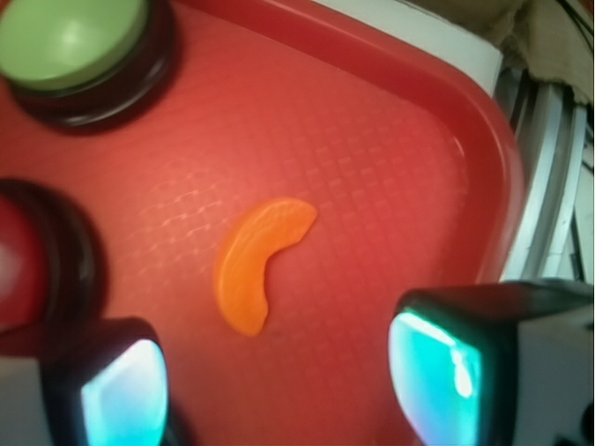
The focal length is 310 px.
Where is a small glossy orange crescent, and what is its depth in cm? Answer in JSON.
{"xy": [260, 262], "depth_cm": 12.7}
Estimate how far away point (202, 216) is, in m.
0.139
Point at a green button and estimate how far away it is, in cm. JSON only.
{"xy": [71, 41], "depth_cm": 11.4}
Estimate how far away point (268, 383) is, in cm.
13.2
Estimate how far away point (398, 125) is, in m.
0.151
